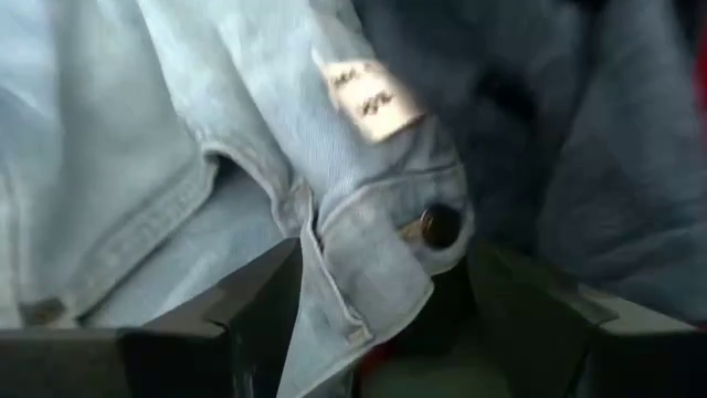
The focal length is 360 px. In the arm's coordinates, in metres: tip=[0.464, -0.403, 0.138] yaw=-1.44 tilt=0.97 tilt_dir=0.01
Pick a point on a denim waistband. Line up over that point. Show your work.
Denim waistband: at (365, 221)
Going straight down, the gripper lands at: (387, 261)
Error right in the image ≈ -0.008 m
Error up in the image ≈ 0.010 m
Image right, in the arm's axes = (cos(yaw), sin(yaw)) = (cos(-1.44), sin(-1.44)) = (0.130, -0.991)
Image up, in the arm's axes = (-sin(yaw), cos(yaw)) = (0.991, 0.130)
Move = error right · image right + error up · image up = -0.008 · (0.130, -0.991) + 0.010 · (0.991, 0.130) = (0.009, 0.009) m
Target = tip + move = (0.464, -0.403) + (0.009, 0.009) = (0.473, -0.394) m
Distance to move = √(0.009² + 0.009²) = 0.013 m
Lined up to begin with (within 0.02 m)? 0.013 < 0.02, so yes
